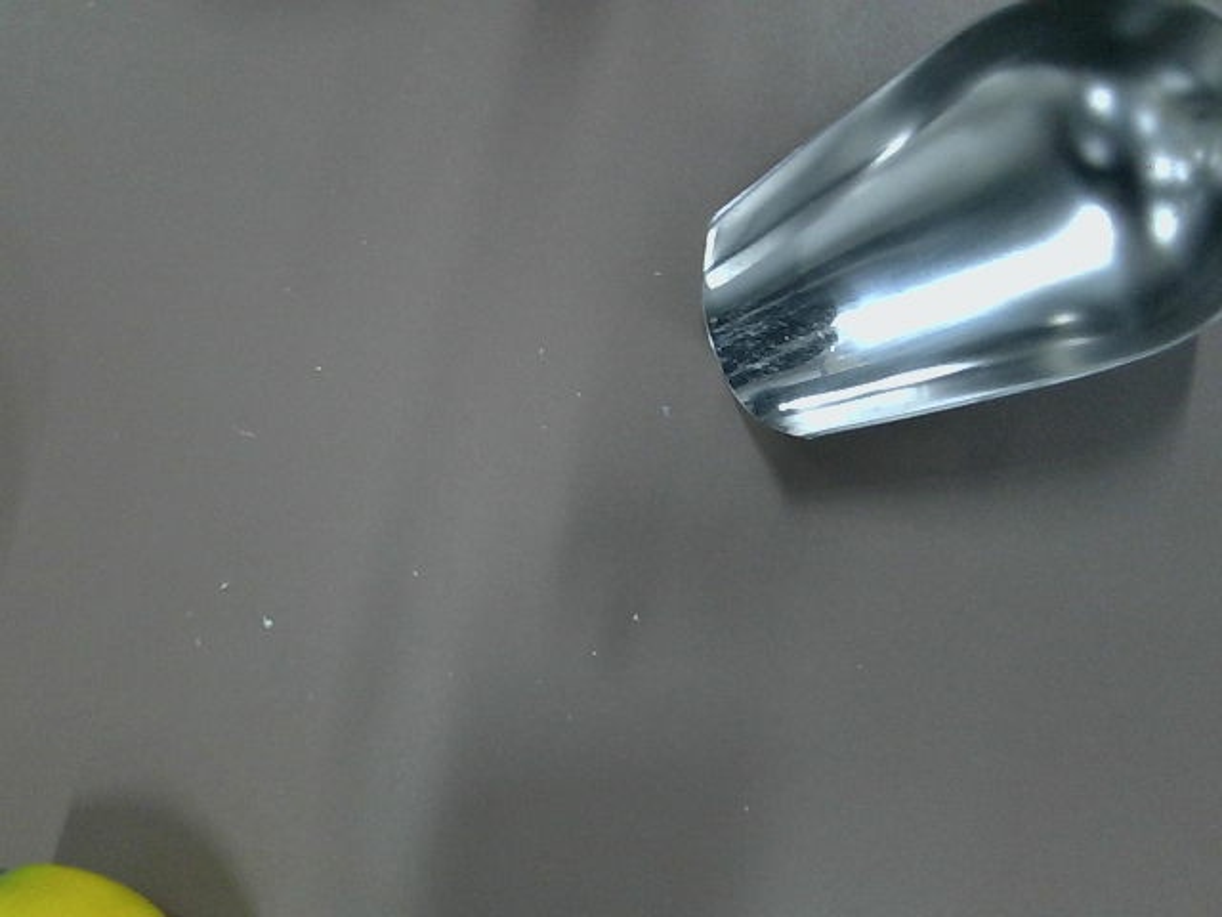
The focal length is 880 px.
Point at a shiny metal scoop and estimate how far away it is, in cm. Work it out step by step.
Pixel: (955, 249)
Edges: (935, 50), (1014, 392)
Apparent size = sqrt((1014 - 935)**2 + (392 - 50)**2) = 351 px
Physical size ~ 9.6 cm
Depth = focal length * physical size / apparent size = 880 * 9.6 / 351 = 24.1 cm
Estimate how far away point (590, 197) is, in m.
0.283
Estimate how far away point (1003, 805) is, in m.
0.243
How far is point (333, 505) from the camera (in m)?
0.287
